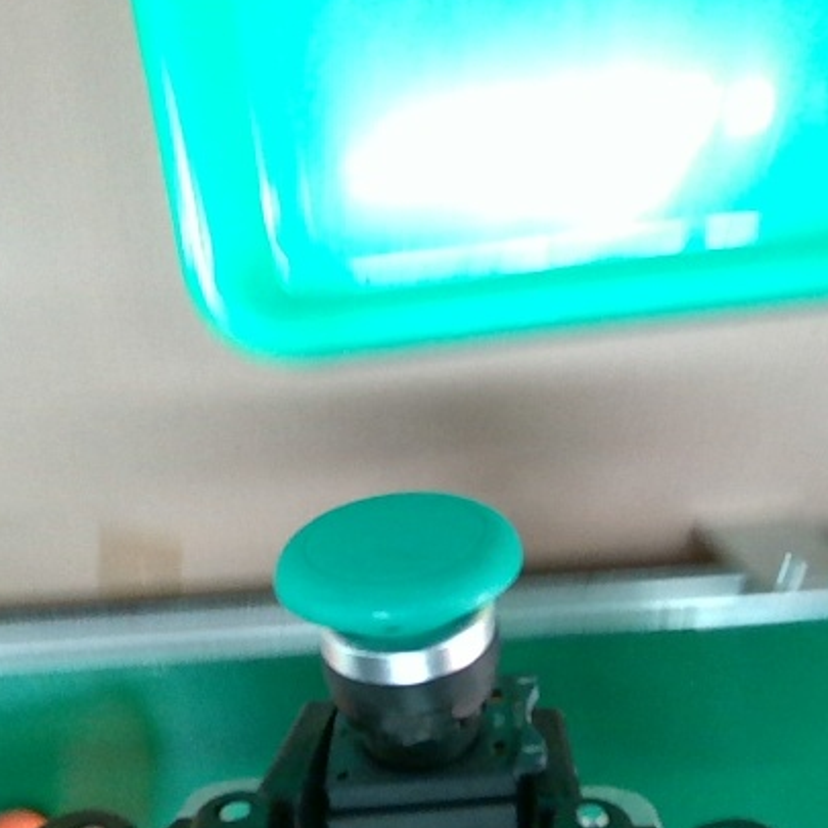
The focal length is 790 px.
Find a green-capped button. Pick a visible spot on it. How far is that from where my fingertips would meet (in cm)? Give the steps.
Where the fingertips would meet: at (437, 753), depth ≈ 16.4 cm
Green-capped button: at (387, 569), depth ≈ 12.0 cm
Forward = object depth − fingertip depth = 12.0 − 16.4 = -4.4 cm
Right of the fingertips ≈ -0.5 cm
Down from the fingertips ≈ -4.4 cm
Straight-line distance = √(forward² + right² + down²) = √((-4.4)² + (-0.5)² + (-4.4)²) = 6.2 cm
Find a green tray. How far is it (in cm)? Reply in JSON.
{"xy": [414, 156], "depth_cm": 24.2}
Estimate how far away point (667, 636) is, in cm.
19.8
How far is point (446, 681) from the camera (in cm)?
12.0
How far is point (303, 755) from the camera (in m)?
0.136
